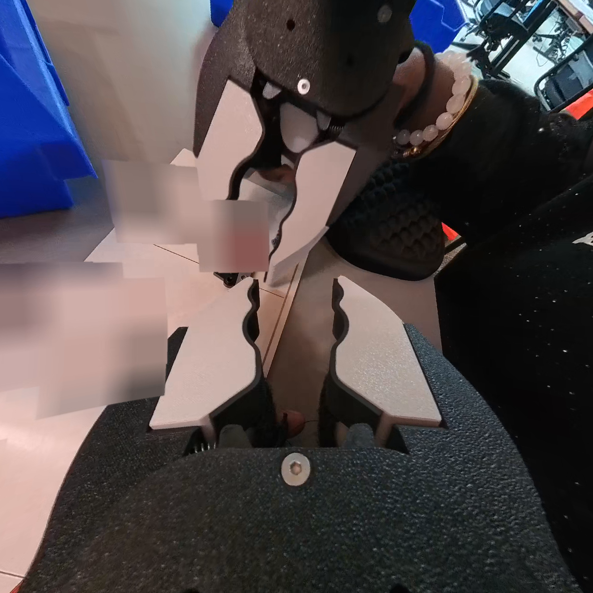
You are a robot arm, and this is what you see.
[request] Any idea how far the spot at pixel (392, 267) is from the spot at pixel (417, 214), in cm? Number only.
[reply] 7.1
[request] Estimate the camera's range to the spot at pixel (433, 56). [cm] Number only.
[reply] 16.3
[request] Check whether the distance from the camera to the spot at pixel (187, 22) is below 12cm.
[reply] No
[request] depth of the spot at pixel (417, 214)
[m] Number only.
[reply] 0.242
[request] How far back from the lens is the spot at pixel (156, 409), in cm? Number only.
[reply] 6.6
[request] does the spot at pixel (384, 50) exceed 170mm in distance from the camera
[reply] No
